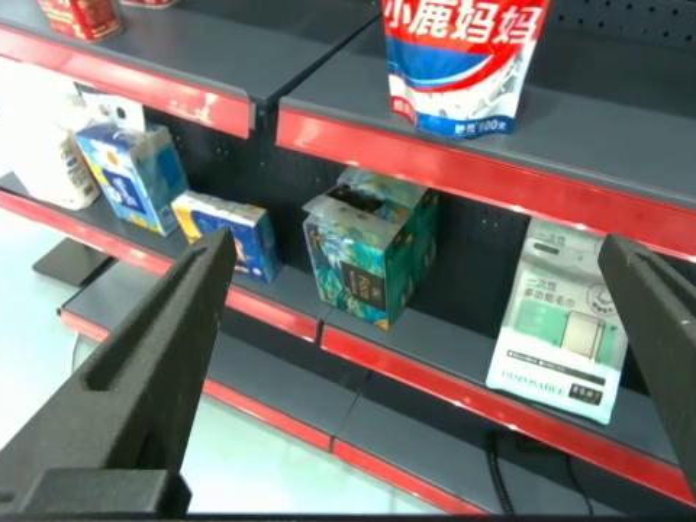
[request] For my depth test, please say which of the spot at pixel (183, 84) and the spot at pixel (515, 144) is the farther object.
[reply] the spot at pixel (183, 84)
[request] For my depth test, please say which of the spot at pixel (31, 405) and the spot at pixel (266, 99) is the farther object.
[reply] the spot at pixel (31, 405)
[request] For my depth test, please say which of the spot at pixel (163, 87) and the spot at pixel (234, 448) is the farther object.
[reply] the spot at pixel (234, 448)
